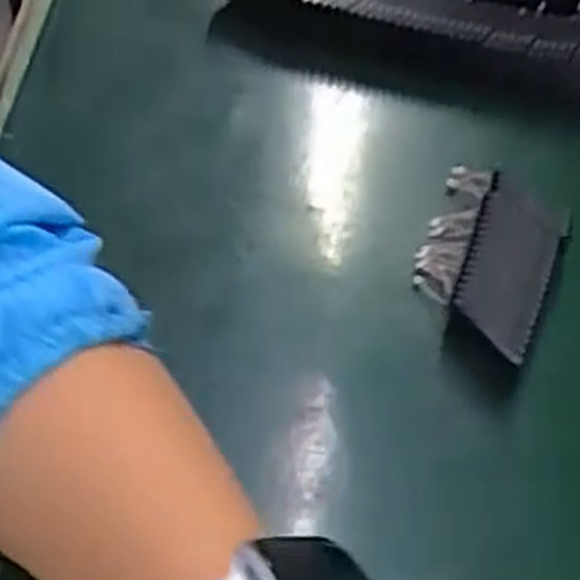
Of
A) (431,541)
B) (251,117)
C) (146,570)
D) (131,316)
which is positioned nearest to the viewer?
(146,570)

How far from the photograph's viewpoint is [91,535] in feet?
0.90

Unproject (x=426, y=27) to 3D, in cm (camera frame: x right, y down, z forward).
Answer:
(6.3, -12.1, 45.5)

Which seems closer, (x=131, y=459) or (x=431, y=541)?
(x=131, y=459)

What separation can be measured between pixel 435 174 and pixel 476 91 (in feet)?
0.17

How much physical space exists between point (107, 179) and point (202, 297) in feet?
0.25

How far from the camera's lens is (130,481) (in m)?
0.28

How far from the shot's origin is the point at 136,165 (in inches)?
17.70

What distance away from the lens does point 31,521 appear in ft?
0.91

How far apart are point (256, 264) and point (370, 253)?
0.159 ft

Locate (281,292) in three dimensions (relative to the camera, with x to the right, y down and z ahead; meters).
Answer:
(-0.003, 0.001, 0.408)

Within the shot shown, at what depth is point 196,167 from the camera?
0.45 m

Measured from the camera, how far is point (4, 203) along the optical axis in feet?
0.99

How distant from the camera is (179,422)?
29.1cm

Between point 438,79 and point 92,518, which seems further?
point 438,79

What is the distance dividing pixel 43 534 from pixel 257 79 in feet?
0.84

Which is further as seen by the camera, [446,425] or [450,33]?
[450,33]

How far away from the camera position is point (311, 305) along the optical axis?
405 mm

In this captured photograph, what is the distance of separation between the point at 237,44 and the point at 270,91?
0.092 feet

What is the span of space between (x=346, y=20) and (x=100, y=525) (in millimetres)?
276

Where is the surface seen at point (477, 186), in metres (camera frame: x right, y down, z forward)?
(0.083, -0.045, 0.430)

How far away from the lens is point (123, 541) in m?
0.27

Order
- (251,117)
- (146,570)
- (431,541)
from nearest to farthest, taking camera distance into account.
(146,570) < (431,541) < (251,117)
